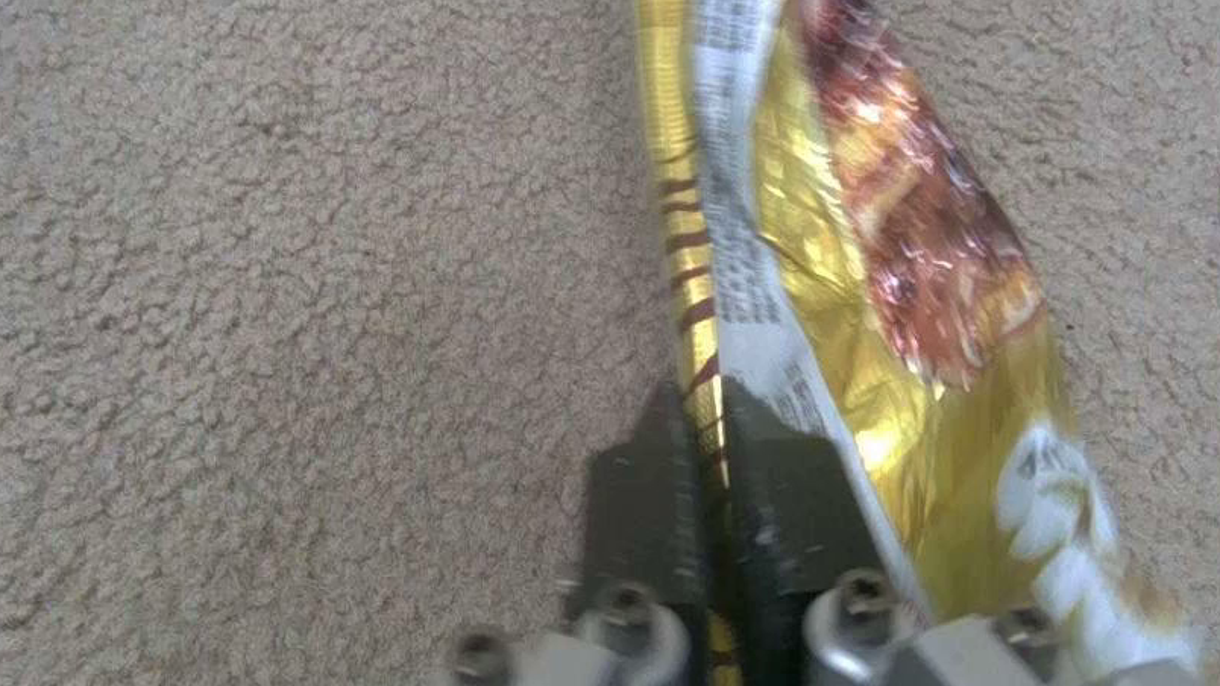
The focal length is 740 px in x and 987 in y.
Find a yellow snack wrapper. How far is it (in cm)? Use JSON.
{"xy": [855, 280], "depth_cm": 13.9}
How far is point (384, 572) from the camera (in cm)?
12.7
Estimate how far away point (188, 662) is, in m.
0.118
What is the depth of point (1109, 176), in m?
0.169
